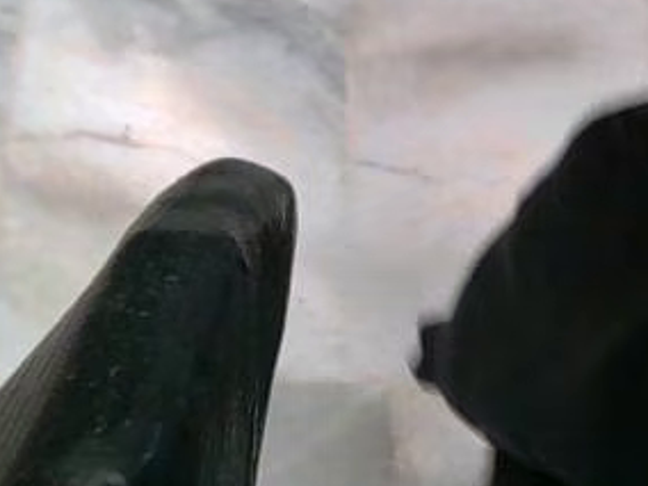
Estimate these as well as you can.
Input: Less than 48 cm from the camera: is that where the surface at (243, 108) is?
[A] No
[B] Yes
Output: [A] No
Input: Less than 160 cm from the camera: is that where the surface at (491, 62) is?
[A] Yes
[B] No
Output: [A] Yes
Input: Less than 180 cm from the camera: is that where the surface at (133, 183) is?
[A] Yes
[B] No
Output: [A] Yes
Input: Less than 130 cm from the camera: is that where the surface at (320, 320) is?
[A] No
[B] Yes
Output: [B] Yes
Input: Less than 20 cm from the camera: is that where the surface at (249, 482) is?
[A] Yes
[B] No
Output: [A] Yes
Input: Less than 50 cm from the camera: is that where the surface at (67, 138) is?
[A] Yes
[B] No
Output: [B] No
